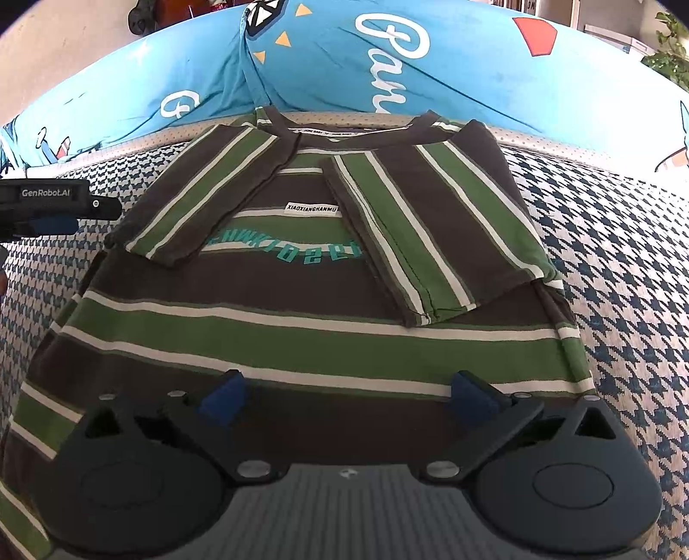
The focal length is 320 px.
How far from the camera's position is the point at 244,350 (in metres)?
0.165

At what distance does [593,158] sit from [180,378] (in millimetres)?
470

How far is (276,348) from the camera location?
16.5 cm

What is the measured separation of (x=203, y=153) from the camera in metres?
0.273

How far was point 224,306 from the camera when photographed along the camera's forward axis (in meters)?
0.182

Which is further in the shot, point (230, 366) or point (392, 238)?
point (392, 238)

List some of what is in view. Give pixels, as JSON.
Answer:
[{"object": "houndstooth sofa", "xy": [624, 267]}]

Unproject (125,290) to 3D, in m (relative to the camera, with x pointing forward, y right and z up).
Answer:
(0.195, -0.163, 0.007)

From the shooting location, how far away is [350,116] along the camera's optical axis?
1.051ft

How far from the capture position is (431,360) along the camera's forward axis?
157 millimetres

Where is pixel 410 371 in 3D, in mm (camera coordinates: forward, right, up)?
(154, 31, -35)

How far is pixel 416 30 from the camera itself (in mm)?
262

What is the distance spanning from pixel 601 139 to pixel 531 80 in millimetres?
123

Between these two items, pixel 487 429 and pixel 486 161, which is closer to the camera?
pixel 487 429

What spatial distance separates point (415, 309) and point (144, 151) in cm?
44.7

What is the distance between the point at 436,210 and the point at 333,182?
0.081m

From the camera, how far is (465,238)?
0.200 m
